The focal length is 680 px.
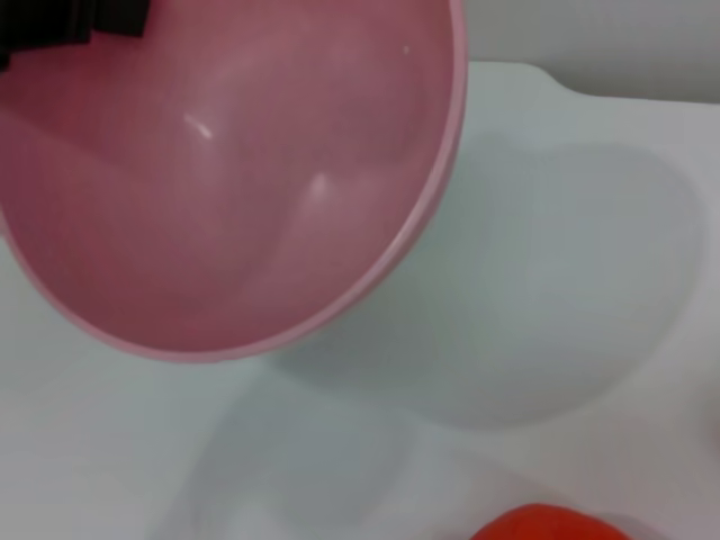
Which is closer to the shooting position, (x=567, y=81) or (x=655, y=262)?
(x=655, y=262)

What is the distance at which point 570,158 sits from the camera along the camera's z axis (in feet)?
1.091

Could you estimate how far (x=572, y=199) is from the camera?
315 mm

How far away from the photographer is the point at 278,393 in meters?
0.315

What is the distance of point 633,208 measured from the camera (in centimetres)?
29.8

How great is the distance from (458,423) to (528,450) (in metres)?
0.030

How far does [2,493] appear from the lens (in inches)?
13.84

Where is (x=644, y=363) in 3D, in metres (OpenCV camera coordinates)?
(0.101, 0.034, 0.252)

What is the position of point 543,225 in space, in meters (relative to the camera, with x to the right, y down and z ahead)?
(0.081, -0.021, 0.312)

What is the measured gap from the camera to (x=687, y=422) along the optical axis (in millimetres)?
233

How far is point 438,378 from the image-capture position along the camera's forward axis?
0.931 ft

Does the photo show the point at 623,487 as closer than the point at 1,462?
Yes

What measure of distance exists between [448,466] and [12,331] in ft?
1.052

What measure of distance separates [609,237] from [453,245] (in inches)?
2.78

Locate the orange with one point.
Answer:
[539, 524]

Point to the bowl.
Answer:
(224, 192)

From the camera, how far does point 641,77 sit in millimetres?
364

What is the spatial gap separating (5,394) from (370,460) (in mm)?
251
